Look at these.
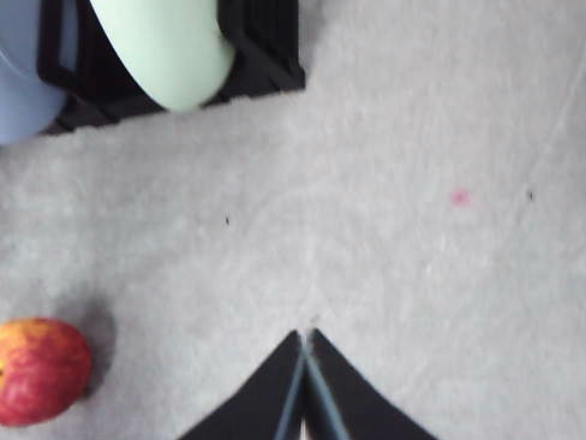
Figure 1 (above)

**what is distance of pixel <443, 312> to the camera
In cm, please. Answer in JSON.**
{"estimate_cm": 30.3}

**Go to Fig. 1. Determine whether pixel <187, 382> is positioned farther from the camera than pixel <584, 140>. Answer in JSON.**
{"estimate": true}

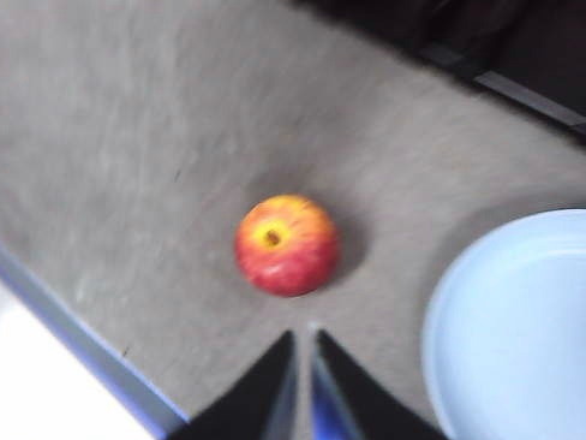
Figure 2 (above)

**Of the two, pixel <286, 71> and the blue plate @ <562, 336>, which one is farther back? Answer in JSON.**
{"estimate": "pixel <286, 71>"}

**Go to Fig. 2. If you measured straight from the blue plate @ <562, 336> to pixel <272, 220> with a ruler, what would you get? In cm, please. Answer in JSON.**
{"estimate_cm": 21.1}

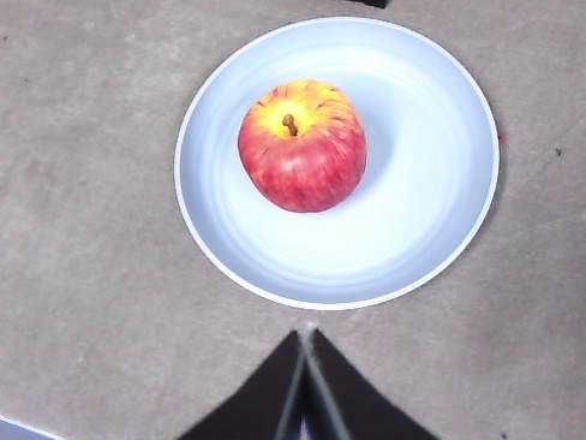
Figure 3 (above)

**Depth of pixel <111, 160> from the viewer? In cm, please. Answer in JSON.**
{"estimate_cm": 38.0}

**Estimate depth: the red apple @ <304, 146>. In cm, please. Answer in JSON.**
{"estimate_cm": 28.9}

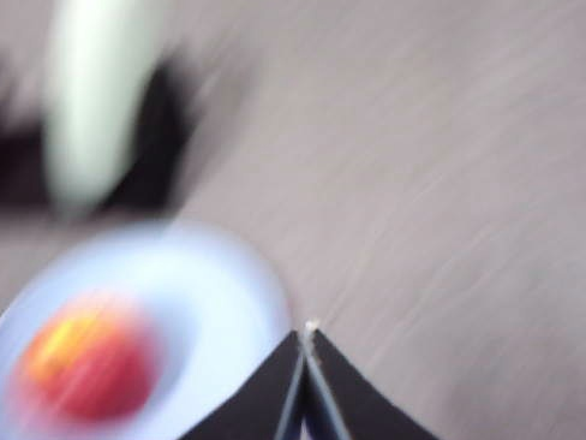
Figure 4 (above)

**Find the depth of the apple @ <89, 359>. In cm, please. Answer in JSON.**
{"estimate_cm": 29.5}

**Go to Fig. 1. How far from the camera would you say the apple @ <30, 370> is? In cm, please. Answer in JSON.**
{"estimate_cm": 36.6}

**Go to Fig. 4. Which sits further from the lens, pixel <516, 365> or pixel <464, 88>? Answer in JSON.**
{"estimate": "pixel <464, 88>"}

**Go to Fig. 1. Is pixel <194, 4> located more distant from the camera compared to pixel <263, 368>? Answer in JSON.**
{"estimate": true}

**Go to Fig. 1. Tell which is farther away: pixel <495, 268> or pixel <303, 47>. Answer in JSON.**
{"estimate": "pixel <303, 47>"}

